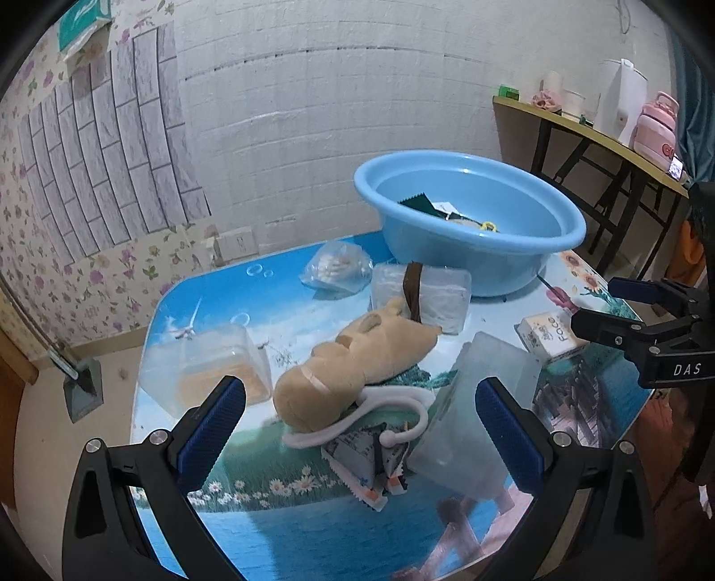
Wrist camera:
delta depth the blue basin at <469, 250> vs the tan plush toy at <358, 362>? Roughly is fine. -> 0.04 metres
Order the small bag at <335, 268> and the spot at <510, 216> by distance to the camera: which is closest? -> the small bag at <335, 268>
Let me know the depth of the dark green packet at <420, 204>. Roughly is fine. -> 0.24 metres
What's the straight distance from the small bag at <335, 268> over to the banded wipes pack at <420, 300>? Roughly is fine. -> 0.08 metres
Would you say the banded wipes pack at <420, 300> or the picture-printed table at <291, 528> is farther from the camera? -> the banded wipes pack
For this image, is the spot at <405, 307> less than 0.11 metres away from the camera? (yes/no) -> no
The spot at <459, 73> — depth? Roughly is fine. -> 0.56 metres
